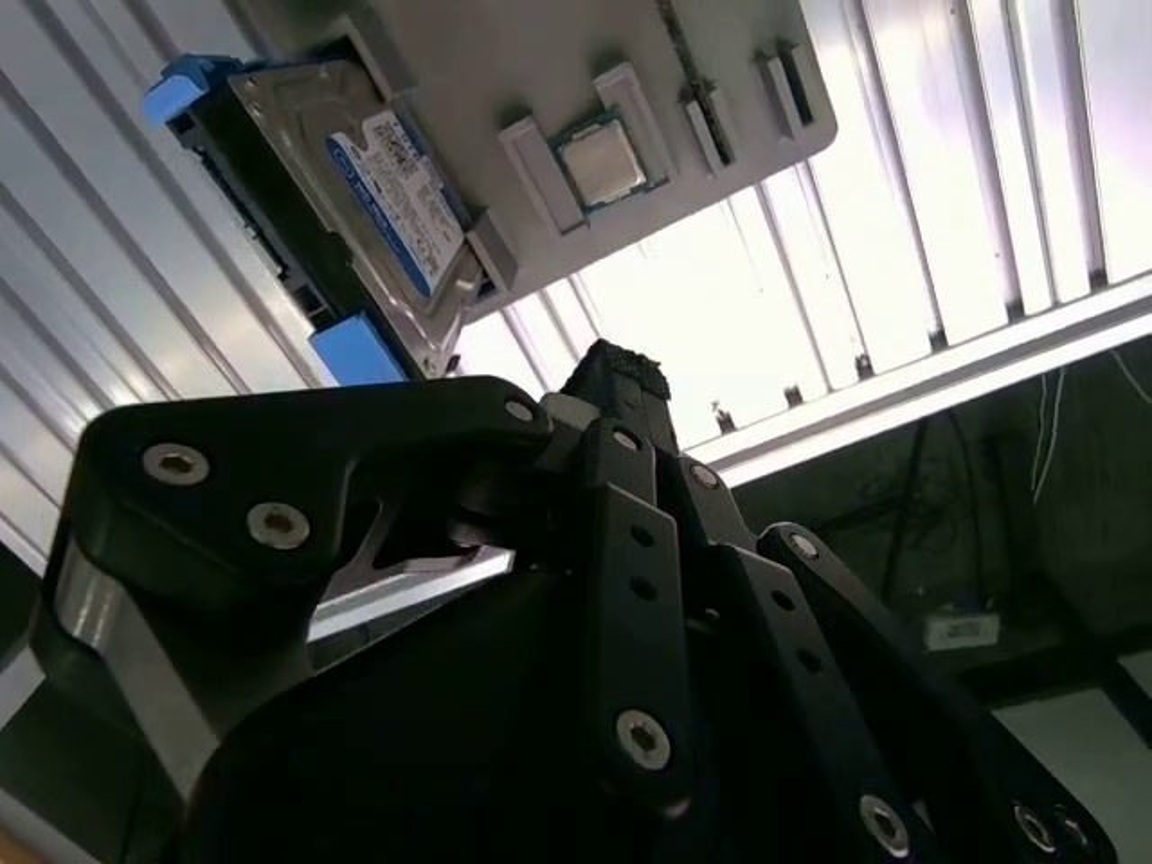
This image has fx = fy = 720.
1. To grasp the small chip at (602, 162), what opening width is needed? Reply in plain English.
Measured across, the small chip at (602, 162) comes to 3.1 cm.
